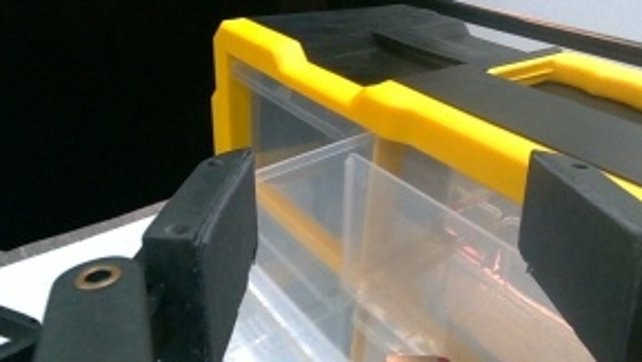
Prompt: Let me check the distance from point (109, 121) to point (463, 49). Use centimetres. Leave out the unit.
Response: 118.3

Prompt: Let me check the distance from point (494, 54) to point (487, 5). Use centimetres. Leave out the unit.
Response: 150.1

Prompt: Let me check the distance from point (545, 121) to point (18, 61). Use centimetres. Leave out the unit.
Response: 119.8

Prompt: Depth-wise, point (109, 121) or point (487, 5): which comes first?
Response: point (109, 121)

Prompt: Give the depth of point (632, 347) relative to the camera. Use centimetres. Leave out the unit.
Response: 7.2

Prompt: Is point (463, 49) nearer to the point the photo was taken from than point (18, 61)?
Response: yes

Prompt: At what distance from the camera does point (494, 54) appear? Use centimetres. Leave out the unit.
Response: 25.3

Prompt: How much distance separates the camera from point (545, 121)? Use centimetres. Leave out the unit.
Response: 17.0

